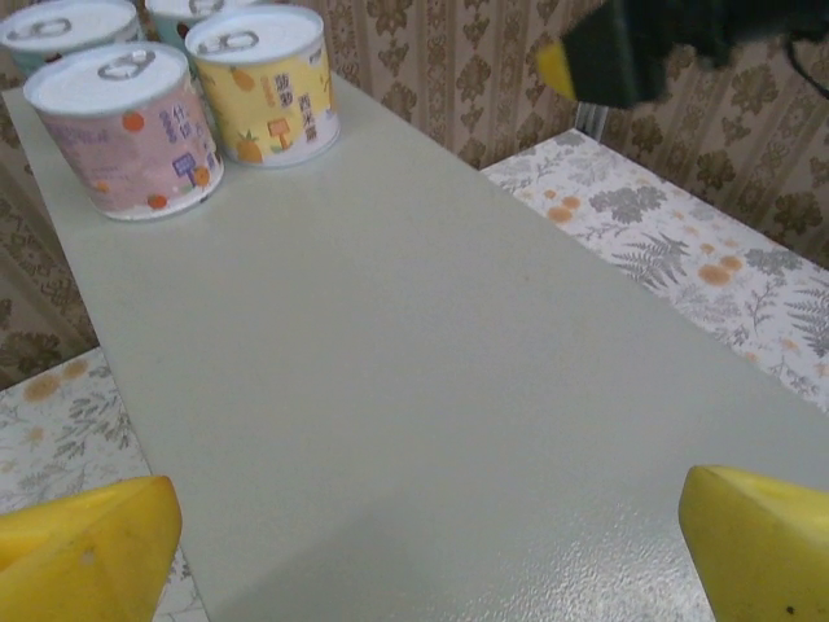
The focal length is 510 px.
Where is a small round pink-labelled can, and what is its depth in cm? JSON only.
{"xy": [119, 106], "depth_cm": 22.7}
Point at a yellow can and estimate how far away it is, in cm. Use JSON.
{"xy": [261, 57], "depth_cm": 25.4}
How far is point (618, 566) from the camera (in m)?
0.153
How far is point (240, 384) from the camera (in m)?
0.200
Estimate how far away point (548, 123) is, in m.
0.948
